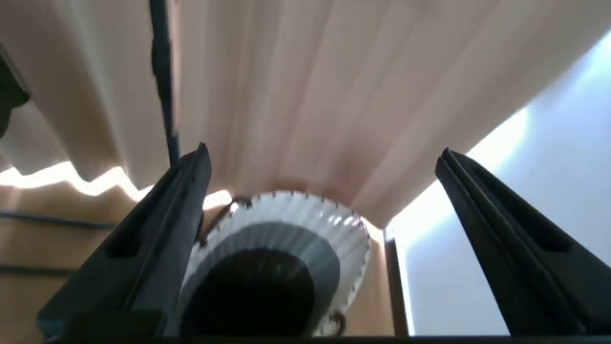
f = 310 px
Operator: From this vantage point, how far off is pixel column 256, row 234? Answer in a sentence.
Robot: Seen from the camera, pixel column 256, row 234 lies at a depth of 89.9 centimeters.
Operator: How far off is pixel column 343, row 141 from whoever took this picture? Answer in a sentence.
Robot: The photo places pixel column 343, row 141 at a depth of 90.7 centimeters.
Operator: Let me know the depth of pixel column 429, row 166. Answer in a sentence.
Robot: The photo places pixel column 429, row 166 at a depth of 96.9 centimeters.
